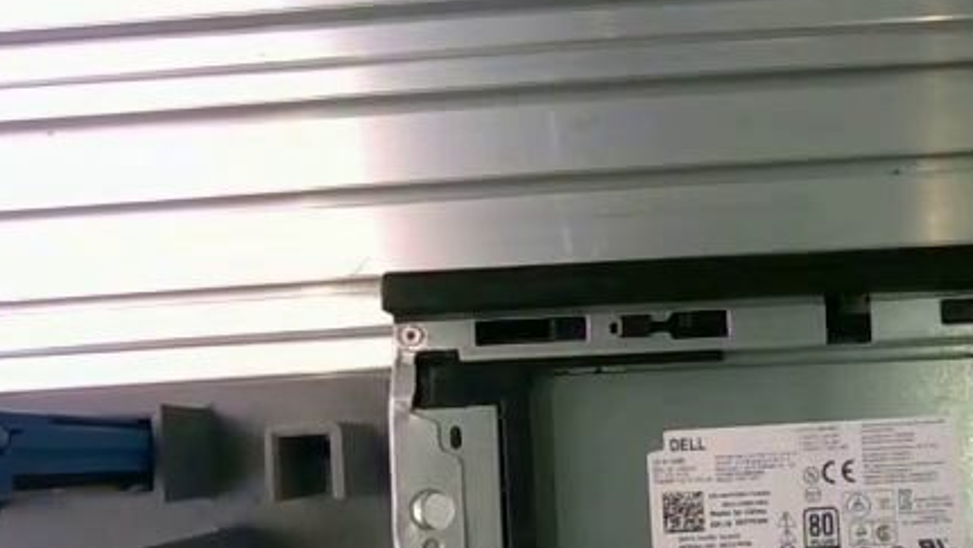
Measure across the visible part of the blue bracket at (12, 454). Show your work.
Real size ≈ 2.3 cm
Edges: (12, 413), (12, 492)
Size in pixels = 492 - 413 = 79 px
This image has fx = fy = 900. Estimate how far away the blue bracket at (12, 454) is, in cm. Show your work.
Distance = focal length * real size / size in pixels = 900 * 2.3 / 79 = 26.2 cm
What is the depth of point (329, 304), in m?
0.385
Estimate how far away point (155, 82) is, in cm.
38.8
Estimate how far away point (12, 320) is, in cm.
38.7
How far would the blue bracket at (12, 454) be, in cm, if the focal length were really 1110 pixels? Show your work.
Distance = focal length * real size / size in pixels = 1110 * 2.3 / 79 = 32.3 cm
